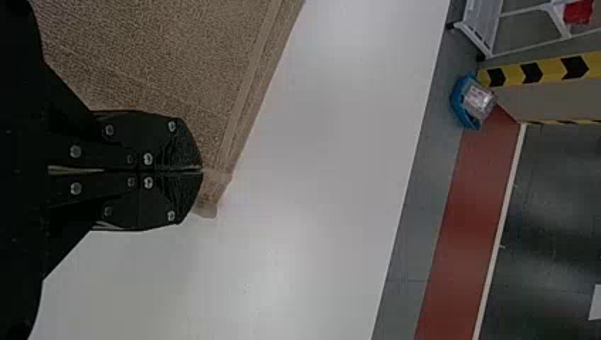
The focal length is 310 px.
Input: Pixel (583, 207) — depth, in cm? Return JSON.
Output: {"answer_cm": 374.2}
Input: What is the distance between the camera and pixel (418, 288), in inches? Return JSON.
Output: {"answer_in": 72.7}
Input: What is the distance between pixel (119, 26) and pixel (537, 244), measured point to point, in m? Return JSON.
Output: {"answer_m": 3.753}
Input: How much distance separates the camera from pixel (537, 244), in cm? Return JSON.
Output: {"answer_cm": 296.8}
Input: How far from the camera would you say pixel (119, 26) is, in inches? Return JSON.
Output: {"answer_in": 7.3}
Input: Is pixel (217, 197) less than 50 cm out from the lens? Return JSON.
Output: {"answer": true}
